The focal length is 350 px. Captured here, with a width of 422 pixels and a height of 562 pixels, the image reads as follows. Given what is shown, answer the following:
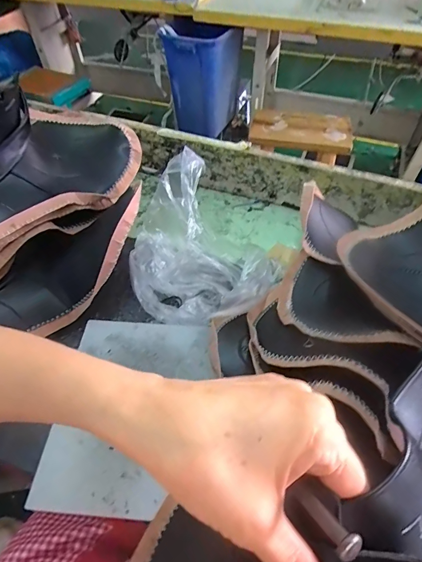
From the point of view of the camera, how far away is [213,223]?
0.61 m

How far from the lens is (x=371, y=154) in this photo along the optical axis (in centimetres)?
203.2

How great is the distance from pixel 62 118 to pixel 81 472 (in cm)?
49.0

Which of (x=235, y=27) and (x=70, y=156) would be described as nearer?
(x=70, y=156)

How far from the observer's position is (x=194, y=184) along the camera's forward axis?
413 millimetres

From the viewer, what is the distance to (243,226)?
61.4cm

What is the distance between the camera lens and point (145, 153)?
26.68 inches

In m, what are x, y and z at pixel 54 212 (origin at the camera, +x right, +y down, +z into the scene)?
(-0.190, -0.083, 0.422)

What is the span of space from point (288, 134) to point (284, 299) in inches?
40.31

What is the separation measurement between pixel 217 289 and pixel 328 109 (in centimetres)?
181.7

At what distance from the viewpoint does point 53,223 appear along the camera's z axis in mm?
426

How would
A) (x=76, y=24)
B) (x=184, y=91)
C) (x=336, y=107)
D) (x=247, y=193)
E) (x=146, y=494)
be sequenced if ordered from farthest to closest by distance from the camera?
(x=76, y=24) > (x=336, y=107) > (x=184, y=91) > (x=247, y=193) > (x=146, y=494)

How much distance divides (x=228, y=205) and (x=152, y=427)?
0.54 meters

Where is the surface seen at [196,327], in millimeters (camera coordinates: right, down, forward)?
(-18, 57, 425)

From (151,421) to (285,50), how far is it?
2186 millimetres

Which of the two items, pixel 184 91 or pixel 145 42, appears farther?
pixel 145 42

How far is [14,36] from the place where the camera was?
1761mm

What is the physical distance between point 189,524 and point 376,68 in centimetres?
194.1

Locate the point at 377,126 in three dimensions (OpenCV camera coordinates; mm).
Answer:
(879, -813, 1827)

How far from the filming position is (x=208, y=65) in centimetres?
143.7

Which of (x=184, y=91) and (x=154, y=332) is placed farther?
(x=184, y=91)

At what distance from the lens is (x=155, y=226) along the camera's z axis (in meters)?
0.49

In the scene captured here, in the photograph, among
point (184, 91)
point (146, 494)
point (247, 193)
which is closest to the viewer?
point (146, 494)
